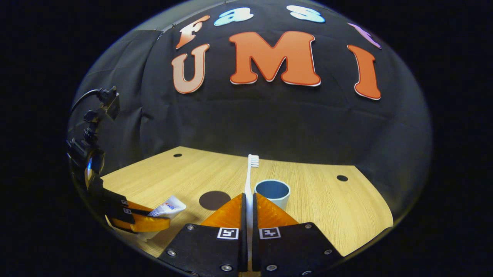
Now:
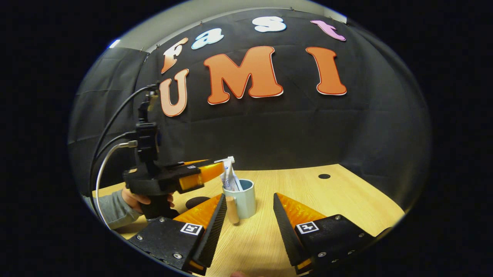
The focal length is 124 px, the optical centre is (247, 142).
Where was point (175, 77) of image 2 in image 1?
[192, 52]
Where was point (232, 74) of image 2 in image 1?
[263, 54]
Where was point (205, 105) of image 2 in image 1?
[226, 83]
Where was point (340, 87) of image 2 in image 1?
[375, 91]
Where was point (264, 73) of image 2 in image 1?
[301, 59]
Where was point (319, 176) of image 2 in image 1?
[337, 177]
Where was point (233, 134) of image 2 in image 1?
[255, 120]
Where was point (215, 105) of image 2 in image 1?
[238, 85]
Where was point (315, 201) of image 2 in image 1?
[334, 205]
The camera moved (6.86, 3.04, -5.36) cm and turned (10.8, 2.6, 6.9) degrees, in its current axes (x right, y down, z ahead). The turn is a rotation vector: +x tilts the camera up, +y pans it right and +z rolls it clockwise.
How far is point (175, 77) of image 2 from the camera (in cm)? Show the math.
In image 1: (192, 52)
Lens distortion: too large to triangulate
Depth ≈ 53.7 cm
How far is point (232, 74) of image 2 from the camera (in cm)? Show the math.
In image 1: (263, 54)
Lens distortion: too large to triangulate
Depth ≈ 46.3 cm
